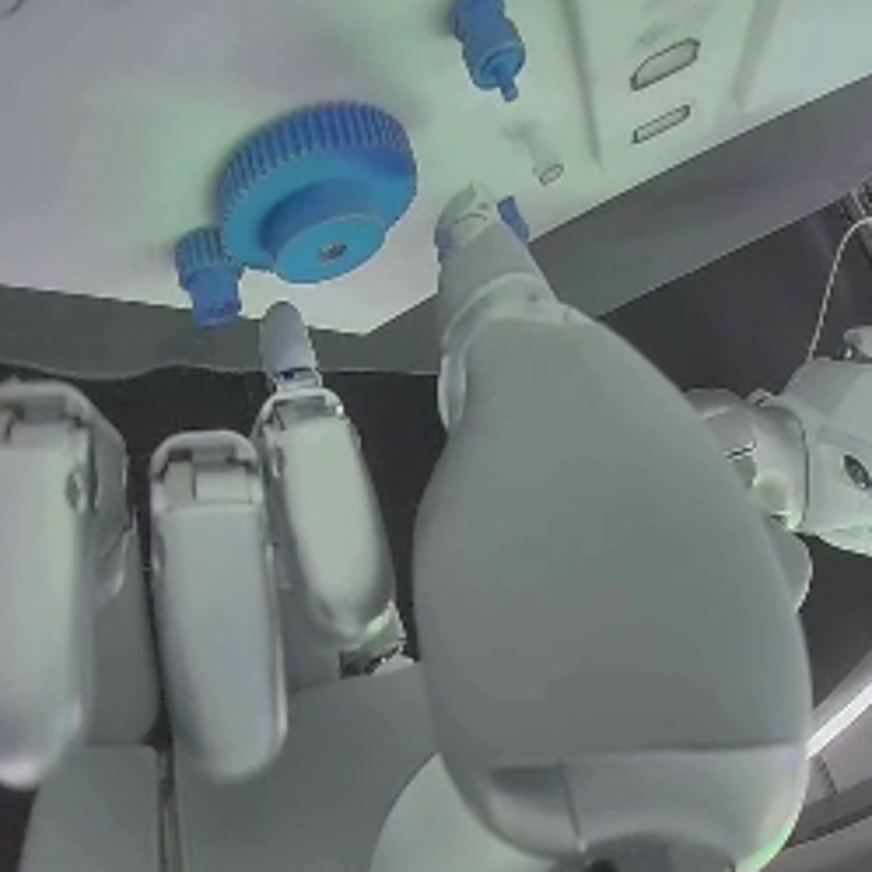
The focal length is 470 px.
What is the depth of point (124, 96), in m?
0.081
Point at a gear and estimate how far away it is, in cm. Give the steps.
Location: (320, 190)
Edges: (222, 242), (413, 147)
Apparent span = √((413 − 222)² + (242 − 147)²) = 213 px
True span ≈ 5.8 cm
Depth = focal length × true span ÷ apparent span = 470 × 5.8 ÷ 213 = 12.8 cm
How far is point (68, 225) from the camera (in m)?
0.106
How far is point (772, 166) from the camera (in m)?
0.259
